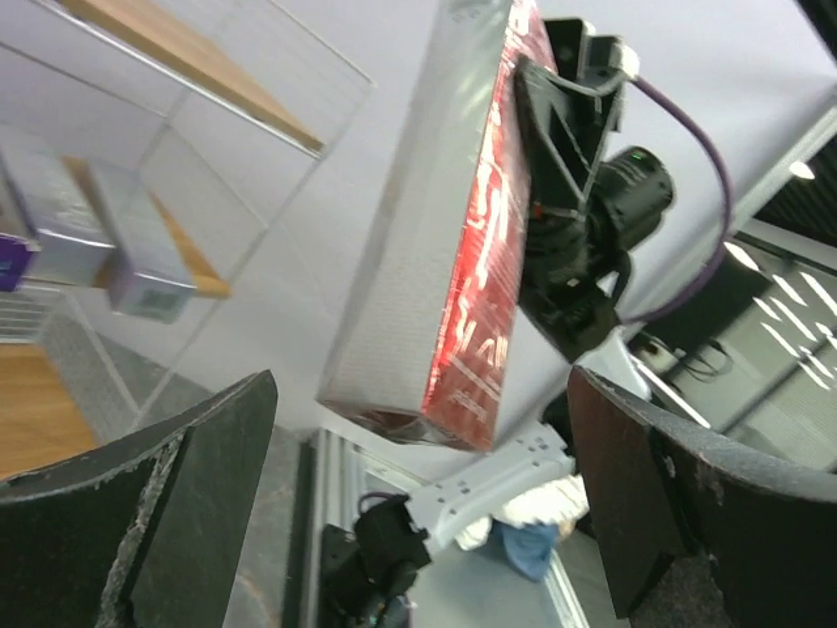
Q1. does the long silver toothpaste box at column 56, row 212 fall within 10 cm of gripper tips
Return a boolean.
A1. False

